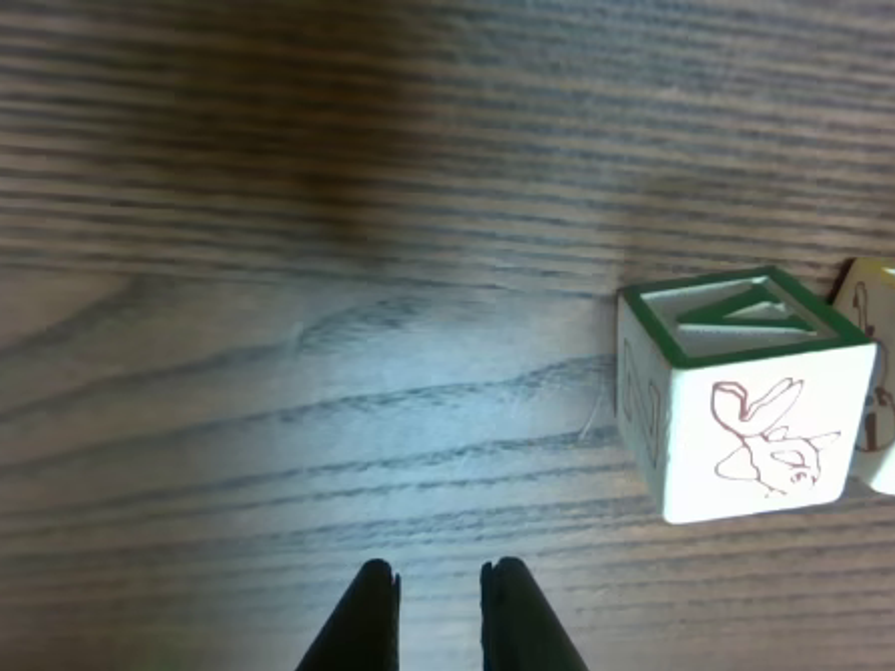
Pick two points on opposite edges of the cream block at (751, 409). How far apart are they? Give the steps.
True size ≈ 4.1 cm
Edges: (734, 273), (765, 510)
Size in the image = √((765 - 734)² + (510 - 273)²) = 239 px
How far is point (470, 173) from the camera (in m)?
0.108
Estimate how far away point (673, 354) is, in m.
0.098
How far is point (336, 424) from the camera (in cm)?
13.2
